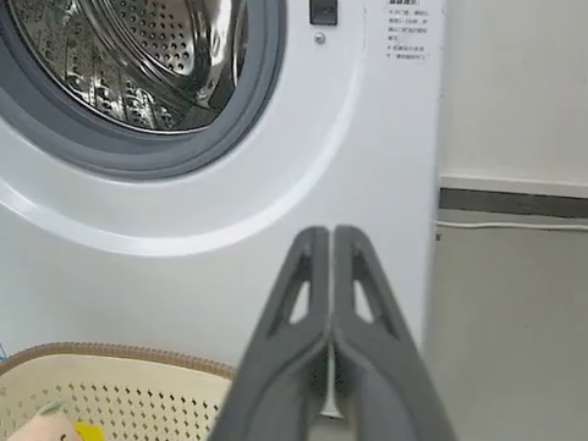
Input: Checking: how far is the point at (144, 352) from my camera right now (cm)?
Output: Approximately 62.3 centimetres.
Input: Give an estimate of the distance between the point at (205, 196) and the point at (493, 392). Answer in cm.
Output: Approximately 44.3 centimetres.
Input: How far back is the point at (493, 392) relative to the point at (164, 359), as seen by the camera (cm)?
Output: Approximately 12.9 centimetres.
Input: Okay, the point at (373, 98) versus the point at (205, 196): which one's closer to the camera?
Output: The point at (373, 98).
